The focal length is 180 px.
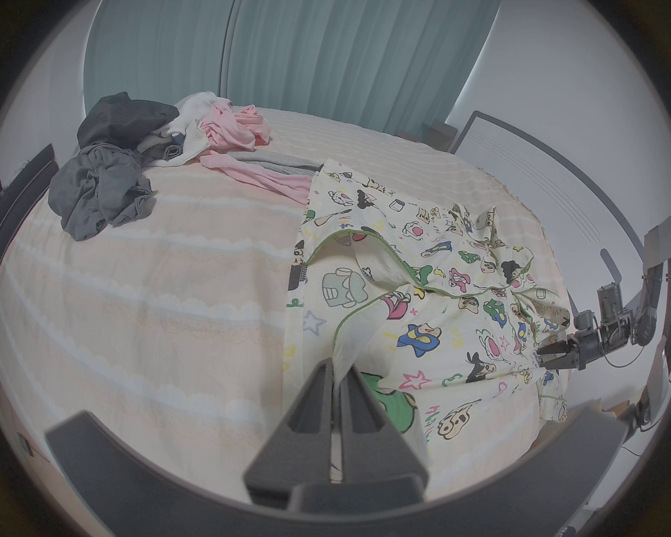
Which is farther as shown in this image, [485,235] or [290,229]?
[485,235]

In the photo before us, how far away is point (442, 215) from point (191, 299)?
1.505ft

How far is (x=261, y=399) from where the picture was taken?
0.107m

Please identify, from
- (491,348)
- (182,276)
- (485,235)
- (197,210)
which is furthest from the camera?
(485,235)

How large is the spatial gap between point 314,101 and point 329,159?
3.801ft

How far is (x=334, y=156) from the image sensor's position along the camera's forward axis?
43.0 centimetres

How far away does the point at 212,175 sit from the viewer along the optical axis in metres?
0.255

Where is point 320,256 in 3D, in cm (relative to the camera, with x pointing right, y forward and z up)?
(-1.5, 19.6, 1.3)

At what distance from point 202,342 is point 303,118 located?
1020 millimetres

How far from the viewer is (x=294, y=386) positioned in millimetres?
118

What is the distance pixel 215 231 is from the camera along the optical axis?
188mm

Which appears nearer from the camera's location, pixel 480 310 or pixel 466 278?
pixel 480 310

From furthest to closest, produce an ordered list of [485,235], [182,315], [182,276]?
[485,235], [182,276], [182,315]

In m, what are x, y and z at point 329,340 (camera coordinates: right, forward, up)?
(-0.004, 0.148, -0.062)

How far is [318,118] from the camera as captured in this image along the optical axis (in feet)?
2.698

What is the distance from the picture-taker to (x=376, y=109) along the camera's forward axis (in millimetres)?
1068

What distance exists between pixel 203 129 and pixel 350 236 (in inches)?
14.45

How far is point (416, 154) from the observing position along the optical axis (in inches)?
28.37

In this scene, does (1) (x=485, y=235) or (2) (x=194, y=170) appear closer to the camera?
(2) (x=194, y=170)

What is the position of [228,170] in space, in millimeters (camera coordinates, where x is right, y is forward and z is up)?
(-182, 258, 166)

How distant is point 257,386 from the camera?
11.1 centimetres

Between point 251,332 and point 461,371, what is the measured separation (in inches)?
7.56

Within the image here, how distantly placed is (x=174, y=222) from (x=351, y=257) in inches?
8.96
